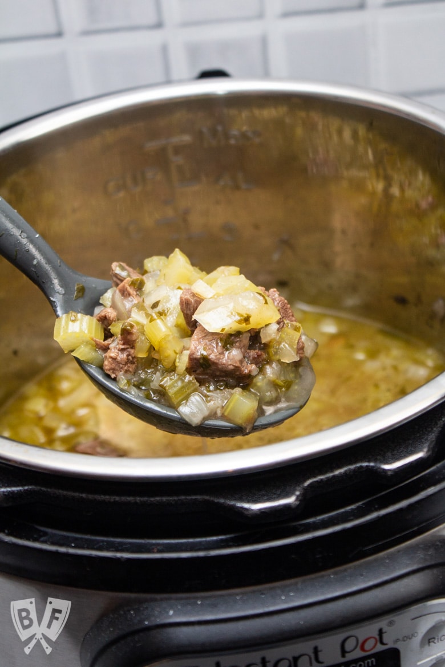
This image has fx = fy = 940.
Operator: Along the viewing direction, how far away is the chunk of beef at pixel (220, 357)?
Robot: The picture puts the chunk of beef at pixel (220, 357) at a depth of 30.4 cm.
